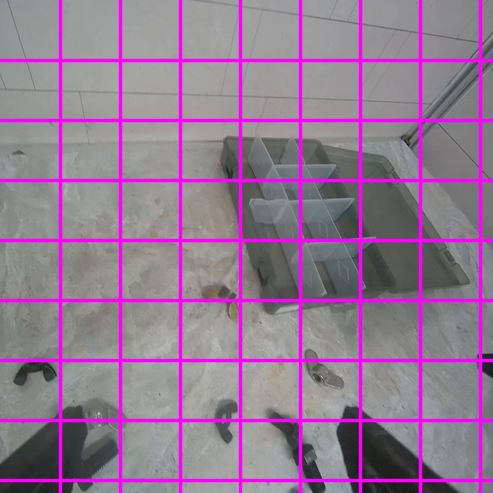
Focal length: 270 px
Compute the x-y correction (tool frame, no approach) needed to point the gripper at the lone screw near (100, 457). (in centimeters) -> 10.4 cm to the left, 18.7 cm down
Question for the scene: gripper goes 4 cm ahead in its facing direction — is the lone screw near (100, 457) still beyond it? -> yes
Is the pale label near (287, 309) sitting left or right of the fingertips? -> right
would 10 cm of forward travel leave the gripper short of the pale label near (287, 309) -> yes
